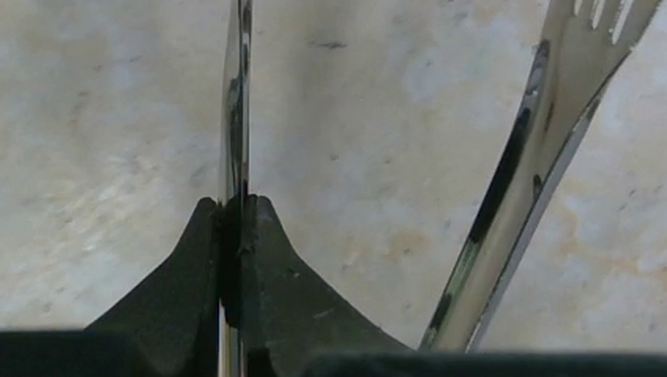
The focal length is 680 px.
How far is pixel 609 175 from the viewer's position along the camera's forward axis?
9.54 inches

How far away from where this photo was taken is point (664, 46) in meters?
0.228

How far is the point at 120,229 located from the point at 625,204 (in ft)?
0.557

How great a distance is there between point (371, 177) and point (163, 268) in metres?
0.119

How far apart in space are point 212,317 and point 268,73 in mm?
114

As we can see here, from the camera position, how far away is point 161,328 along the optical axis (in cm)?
7.6

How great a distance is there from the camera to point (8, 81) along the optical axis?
0.535 feet

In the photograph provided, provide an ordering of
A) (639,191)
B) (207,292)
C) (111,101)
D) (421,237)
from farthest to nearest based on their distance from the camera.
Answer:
(639,191)
(421,237)
(111,101)
(207,292)

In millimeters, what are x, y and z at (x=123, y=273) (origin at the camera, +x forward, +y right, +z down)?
(197, -62, 25)

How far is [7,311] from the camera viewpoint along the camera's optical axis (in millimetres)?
189

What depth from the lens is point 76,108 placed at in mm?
172

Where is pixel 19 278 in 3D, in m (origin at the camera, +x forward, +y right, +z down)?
(0.186, -0.089, 0.026)

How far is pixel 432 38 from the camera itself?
199 mm

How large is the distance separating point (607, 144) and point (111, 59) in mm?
162

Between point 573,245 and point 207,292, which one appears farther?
point 573,245

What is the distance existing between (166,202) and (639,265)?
17.3 cm

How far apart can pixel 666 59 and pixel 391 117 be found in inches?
3.70

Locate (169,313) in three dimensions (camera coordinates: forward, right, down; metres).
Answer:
(0.082, -0.020, 0.015)

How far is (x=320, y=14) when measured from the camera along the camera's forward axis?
0.185 m

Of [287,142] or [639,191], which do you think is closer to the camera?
[287,142]

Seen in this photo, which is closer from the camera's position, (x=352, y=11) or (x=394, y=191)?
(x=352, y=11)

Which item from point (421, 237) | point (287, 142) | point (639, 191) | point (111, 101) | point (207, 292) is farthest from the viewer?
point (639, 191)

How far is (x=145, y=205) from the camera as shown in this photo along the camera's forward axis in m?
0.190
